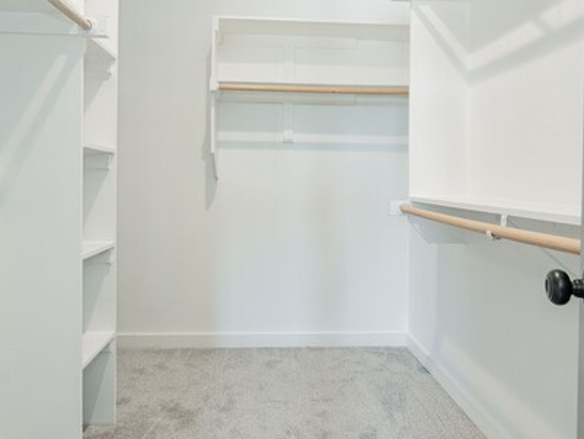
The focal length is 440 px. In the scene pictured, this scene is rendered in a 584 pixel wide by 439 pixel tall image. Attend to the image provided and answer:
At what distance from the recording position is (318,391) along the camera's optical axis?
6.83 feet

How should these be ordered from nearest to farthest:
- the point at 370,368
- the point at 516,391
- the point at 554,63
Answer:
1. the point at 554,63
2. the point at 516,391
3. the point at 370,368

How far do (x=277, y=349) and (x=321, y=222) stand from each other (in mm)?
750

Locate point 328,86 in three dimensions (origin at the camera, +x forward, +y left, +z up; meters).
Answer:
(2.21, -0.18, 0.68)

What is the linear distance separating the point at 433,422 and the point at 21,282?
162 cm

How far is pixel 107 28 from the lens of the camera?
4.95 ft

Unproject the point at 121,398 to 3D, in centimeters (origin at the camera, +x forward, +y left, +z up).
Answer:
(201, 75, -78)

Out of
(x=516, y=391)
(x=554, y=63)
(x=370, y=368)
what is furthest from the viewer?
(x=370, y=368)

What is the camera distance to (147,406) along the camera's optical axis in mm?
1947

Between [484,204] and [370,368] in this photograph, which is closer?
[484,204]

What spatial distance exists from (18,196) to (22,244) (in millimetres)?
155

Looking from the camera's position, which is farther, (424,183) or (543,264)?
(424,183)

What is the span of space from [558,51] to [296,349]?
1.90 meters

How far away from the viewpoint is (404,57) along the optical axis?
2.43 m

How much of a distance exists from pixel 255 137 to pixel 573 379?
1.78 metres

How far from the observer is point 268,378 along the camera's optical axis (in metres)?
2.20

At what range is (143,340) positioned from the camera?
8.28ft

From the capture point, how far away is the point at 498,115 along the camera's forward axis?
166cm

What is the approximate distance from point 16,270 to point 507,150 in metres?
1.73

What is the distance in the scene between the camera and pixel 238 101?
2.41 meters

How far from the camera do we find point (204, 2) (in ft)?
7.82

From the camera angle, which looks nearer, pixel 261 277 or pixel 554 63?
pixel 554 63

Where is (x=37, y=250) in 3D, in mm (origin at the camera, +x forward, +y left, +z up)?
(1418, 819, -95)
